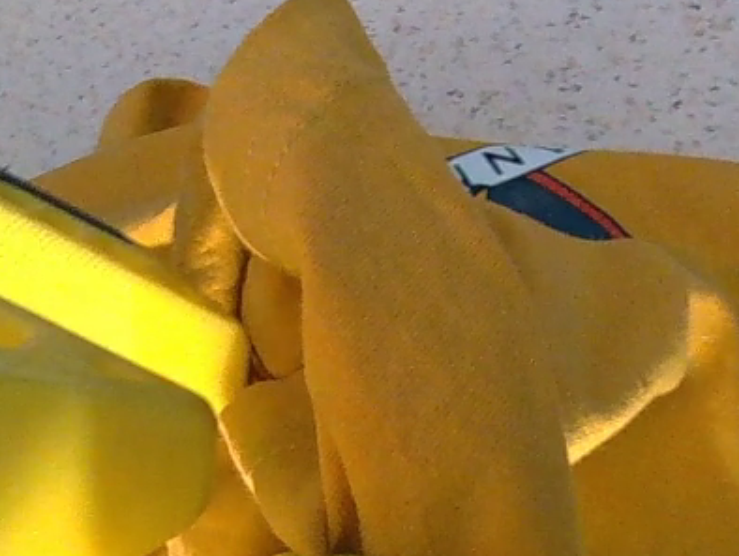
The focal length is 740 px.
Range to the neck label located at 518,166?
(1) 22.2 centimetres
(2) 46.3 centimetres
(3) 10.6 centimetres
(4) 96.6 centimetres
1
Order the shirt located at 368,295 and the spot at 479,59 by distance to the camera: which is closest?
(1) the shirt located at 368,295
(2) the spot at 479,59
1
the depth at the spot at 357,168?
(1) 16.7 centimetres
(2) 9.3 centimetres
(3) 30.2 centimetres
2
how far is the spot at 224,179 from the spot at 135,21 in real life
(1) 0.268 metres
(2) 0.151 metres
1
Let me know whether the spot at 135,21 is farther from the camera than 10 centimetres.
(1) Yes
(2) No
1
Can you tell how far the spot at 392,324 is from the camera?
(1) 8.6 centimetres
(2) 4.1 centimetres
1
